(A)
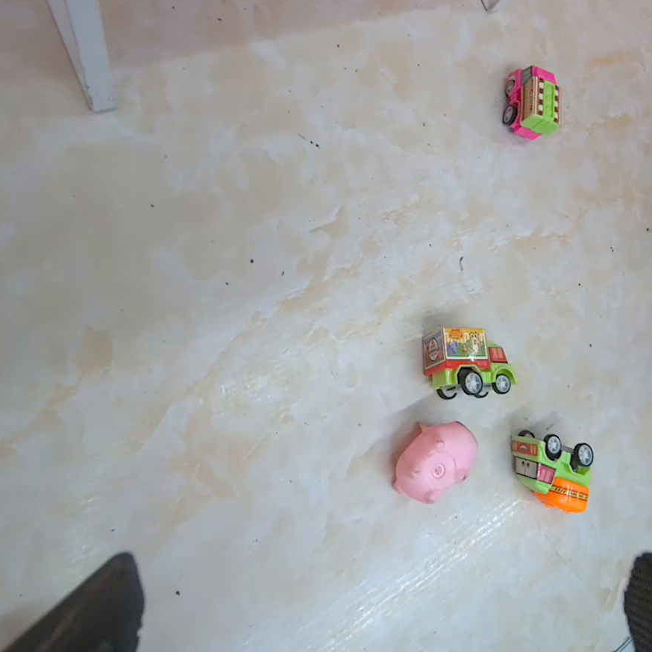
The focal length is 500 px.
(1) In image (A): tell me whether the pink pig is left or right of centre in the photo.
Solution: right
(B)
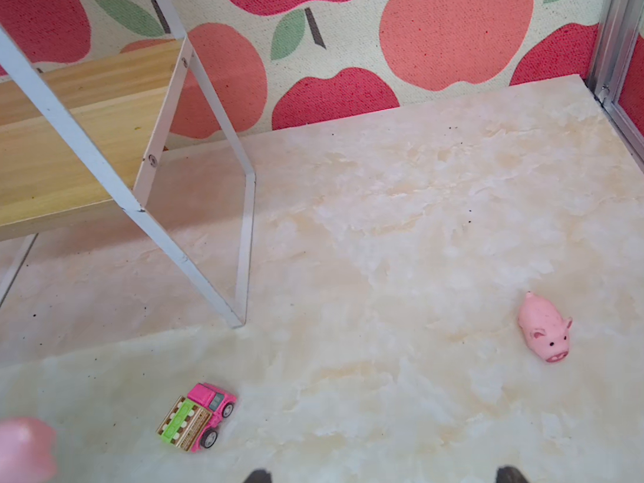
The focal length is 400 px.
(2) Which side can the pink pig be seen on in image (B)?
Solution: right
